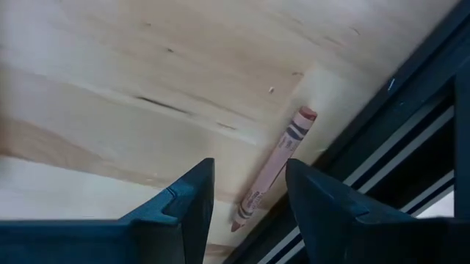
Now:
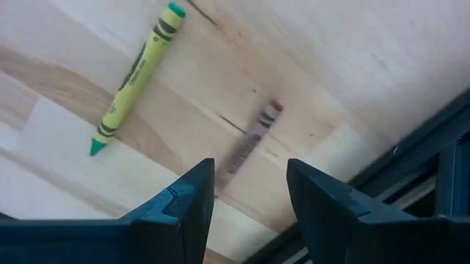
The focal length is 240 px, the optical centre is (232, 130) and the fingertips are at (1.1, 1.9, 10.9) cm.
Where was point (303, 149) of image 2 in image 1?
[265, 113]
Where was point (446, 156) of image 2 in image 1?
[465, 78]
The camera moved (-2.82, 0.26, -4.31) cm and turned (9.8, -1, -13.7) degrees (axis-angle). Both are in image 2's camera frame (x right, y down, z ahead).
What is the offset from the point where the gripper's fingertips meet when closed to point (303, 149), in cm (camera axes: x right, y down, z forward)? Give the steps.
In image 1: (265, 113)
Lens distortion: small
With the camera's turn undone = (265, 113) rotated by (-9.8, 1, 13.7) degrees = (268, 163)
Parallax in x = 268 - 303 = -35 px
Pixels from centre = 268 - 232 = 36 px
Depth = (focal length * move right - pixels from centre * move ahead) / parallax = (240 * (-2.82) - 36 * (-4.31)) / (-35) = (-676.8 - (-155.16)) / (-35) = -521.64 / (-35) = 14.9 cm
Right of the camera = (x - centre x) * depth / focal length = (303 - 232) * 14.9 / 240 = 4.4 cm
Down from the camera = (y - centre y) * depth / focal length = (149 - 130) * 14.9 / 240 = 1.2 cm
From the fingertips = (right, down, depth) - fingertips = (4.4, 1.2, 14.9) - (1.1, 1.9, 10.9) = (3.3, -0.7, 4.0) cm
If I closed now, would that point be between the fingertips? no
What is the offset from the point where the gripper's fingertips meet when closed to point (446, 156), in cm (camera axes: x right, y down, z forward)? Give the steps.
In image 1: (465, 78)
Lens distortion: small
With the camera's turn undone = (465, 78) rotated by (-9.8, 1, 13.7) degrees = (474, 176)
Parallax in x = 474 - 446 = 28 px
Pixels from centre = 474 - 232 = 242 px
Depth = (focal length * move right - pixels from centre * move ahead) / parallax = (240 * (-2.82) - 242 * (-4.31)) / 28 = (-676.8 - (-1043.02)) / 28 = 366.22 / 28 = 13.1 cm
Right of the camera ≈ 11.9 cm
Down from the camera ≈ 1.4 cm
From the fingertips = (right, down, depth) - fingertips = (11.9, 1.4, 13.1) - (1.1, 1.9, 10.9) = (10.8, -0.5, 2.2) cm
If I closed now, would that point be between the fingertips? no
